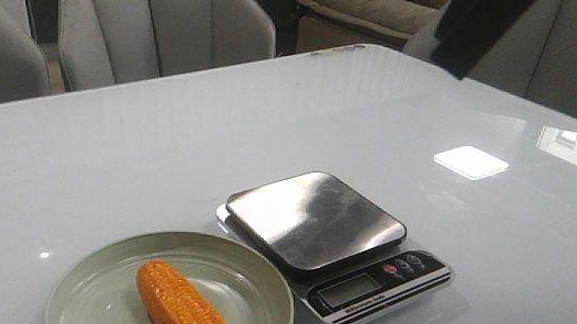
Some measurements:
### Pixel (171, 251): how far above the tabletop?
1.6 centimetres

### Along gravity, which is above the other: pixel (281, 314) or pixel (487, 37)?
Pixel (487, 37)

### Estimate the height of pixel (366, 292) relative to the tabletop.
2.5 centimetres

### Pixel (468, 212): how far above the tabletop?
0.0 centimetres

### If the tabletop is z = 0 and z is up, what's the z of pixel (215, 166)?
0.0 centimetres

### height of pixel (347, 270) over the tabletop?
2.7 centimetres

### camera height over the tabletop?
32.8 centimetres

